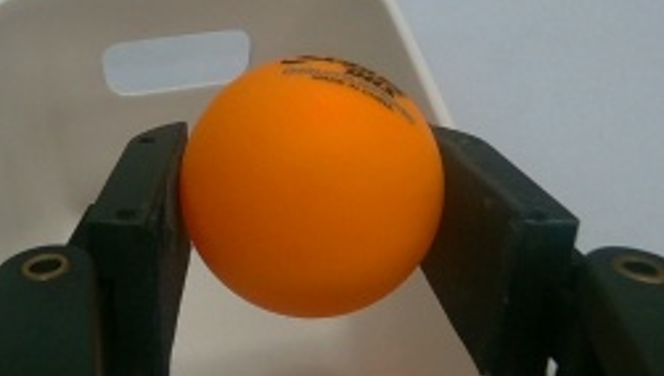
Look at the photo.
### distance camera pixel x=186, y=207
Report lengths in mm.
About 89 mm.

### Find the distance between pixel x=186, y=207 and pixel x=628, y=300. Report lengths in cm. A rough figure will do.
About 6 cm.

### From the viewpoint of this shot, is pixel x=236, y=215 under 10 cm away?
Yep.

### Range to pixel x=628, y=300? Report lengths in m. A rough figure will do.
About 0.07 m.

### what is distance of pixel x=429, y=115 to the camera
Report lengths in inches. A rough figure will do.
About 5 in.

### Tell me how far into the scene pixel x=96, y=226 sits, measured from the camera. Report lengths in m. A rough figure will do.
About 0.07 m.

